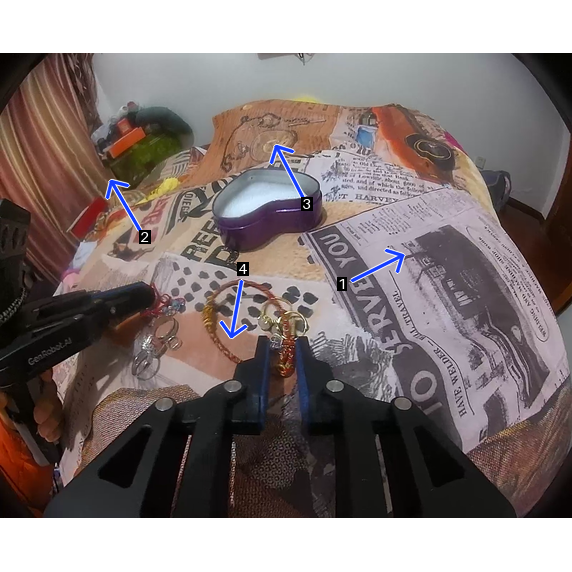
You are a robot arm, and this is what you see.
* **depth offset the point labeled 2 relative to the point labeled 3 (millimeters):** 759
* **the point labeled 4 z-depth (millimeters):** 133
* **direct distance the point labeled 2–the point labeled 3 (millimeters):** 1624
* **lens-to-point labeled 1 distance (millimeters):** 149
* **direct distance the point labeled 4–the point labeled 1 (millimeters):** 136
